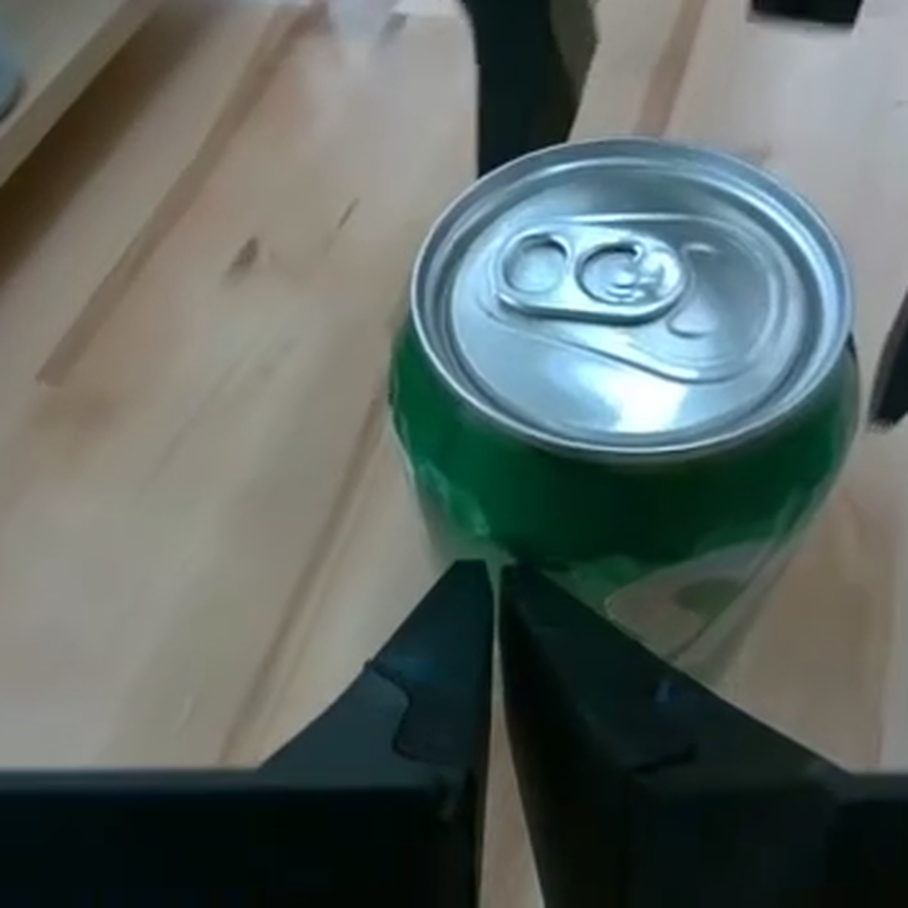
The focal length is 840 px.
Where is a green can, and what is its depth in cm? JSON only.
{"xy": [626, 366], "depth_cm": 9.9}
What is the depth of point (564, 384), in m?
0.098
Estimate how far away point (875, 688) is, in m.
0.190
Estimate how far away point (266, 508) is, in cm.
23.8
